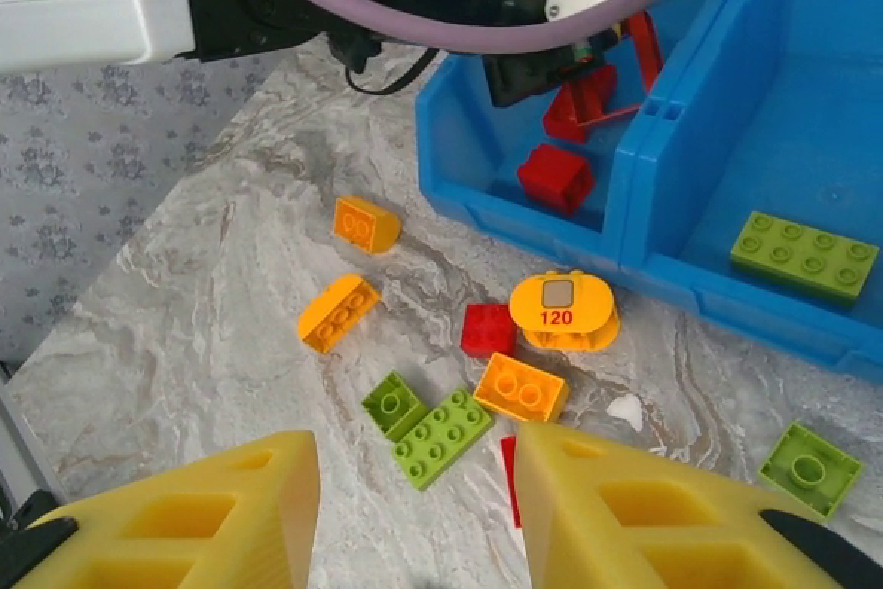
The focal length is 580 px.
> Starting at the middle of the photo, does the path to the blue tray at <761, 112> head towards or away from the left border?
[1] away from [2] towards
1
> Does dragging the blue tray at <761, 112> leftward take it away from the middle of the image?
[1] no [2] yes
1
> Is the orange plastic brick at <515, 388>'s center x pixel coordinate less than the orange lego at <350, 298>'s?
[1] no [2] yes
1
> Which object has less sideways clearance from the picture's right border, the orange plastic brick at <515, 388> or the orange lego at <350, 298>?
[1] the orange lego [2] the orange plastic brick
2
